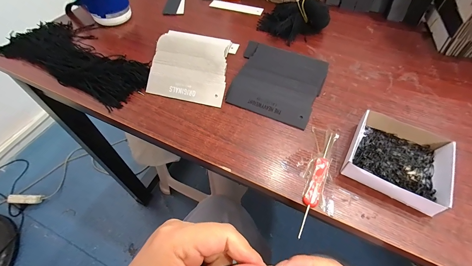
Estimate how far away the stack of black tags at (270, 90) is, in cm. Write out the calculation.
Opposite edges: (241, 68), (318, 95)
Actual span ≈ 13.1 cm
Span in the image = sqrt((318 - 241)^2 + (95 - 68)^2) = 82 px
Focal length ≈ 230 px
Depth = focal length * actual span / span in the image = 230 * 13.1 / 82 = 36.7 cm
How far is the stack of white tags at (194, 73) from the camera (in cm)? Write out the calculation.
Opposite edges: (150, 68), (226, 83)
Actual span ≈ 13.2 cm
Span in the image = sqrt((226 - 150)^2 + (83 - 68)^2) = 77 px
Depth = focal length * actual span / span in the image = 230 * 13.2 / 77 = 39.4 cm
